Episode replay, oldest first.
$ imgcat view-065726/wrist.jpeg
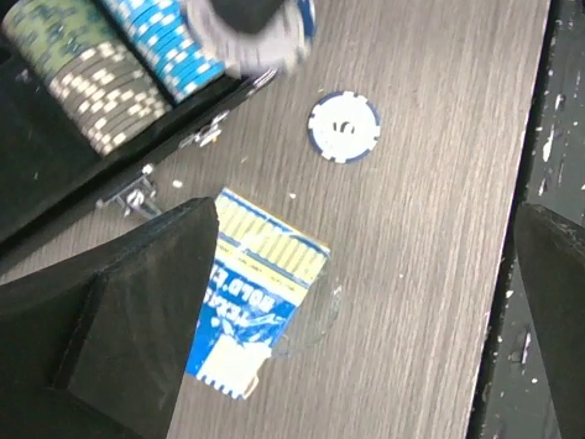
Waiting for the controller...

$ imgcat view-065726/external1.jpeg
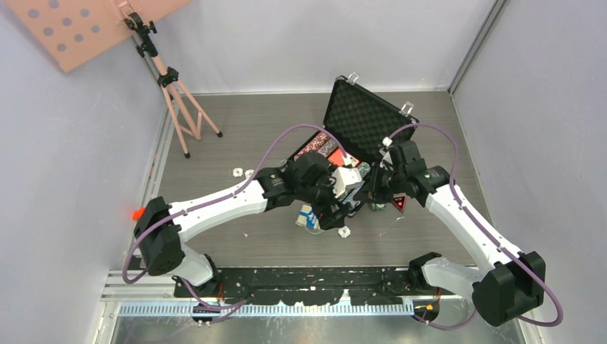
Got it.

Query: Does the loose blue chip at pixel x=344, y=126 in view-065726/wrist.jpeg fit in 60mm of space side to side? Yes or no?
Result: Yes
